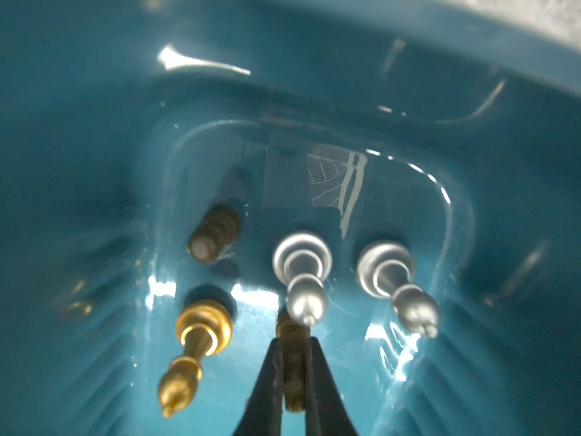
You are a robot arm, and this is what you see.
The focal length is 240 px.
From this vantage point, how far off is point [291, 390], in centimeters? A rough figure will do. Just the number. 7
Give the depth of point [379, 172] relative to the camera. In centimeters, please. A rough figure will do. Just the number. 10
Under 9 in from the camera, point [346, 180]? yes
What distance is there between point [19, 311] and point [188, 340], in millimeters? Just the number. 53
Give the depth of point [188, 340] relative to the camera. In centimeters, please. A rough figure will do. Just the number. 10
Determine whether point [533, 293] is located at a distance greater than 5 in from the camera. no
